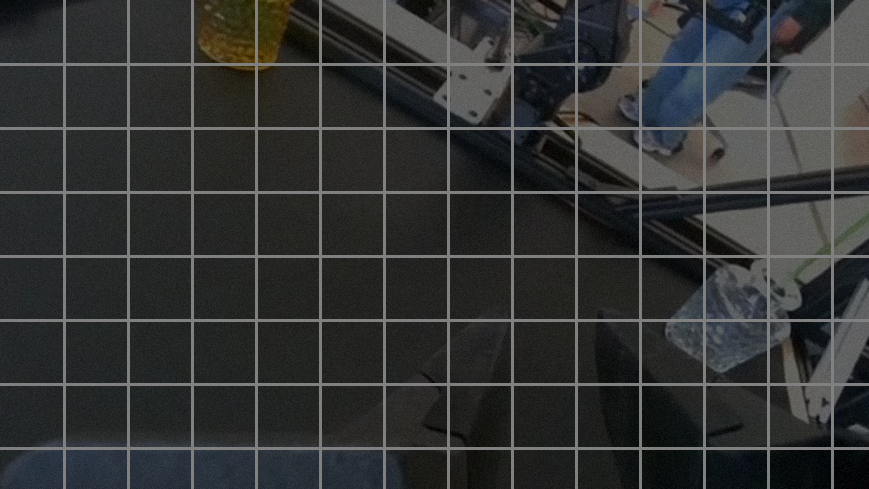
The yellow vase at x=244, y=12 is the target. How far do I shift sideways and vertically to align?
Left: 21.6 cm and up: 8.9 cm.
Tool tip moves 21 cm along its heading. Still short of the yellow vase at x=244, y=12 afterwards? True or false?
True.
